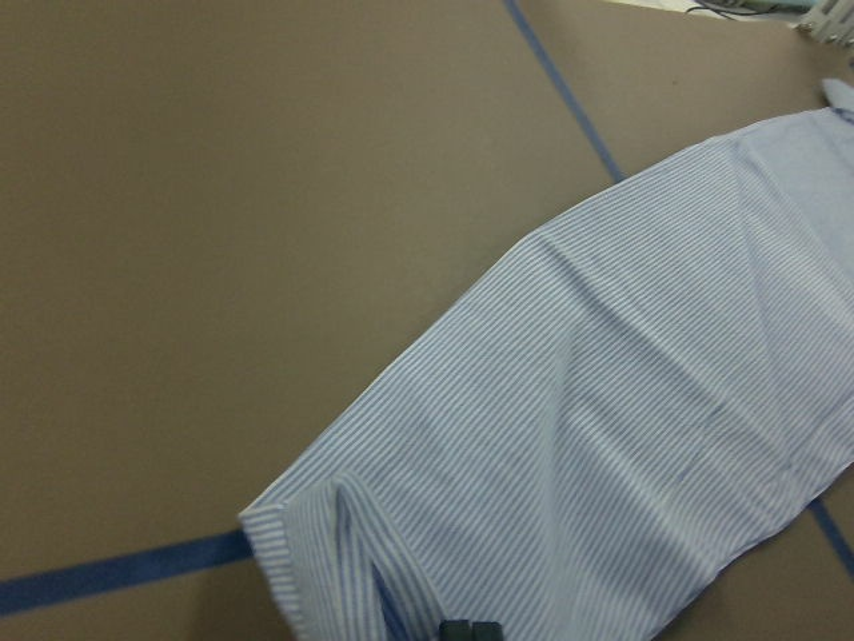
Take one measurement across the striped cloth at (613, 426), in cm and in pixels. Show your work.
Physical size ≈ 16.3 cm
Endpoints: (487, 274), (727, 564)
Size in pixels = √((727 − 487)² + (564 − 274)²) = 376 px
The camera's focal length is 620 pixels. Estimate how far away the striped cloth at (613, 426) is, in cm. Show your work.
Depth = focal length × physical size / size in pixels = 620 × 16.3 / 376 = 26.9 cm
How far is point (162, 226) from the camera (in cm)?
27.0
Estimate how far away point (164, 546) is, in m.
0.198
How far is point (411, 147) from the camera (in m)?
0.353
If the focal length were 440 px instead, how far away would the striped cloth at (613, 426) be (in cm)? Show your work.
Depth = focal length × physical size / size in pixels = 440 × 16.3 / 376 = 19.1 cm
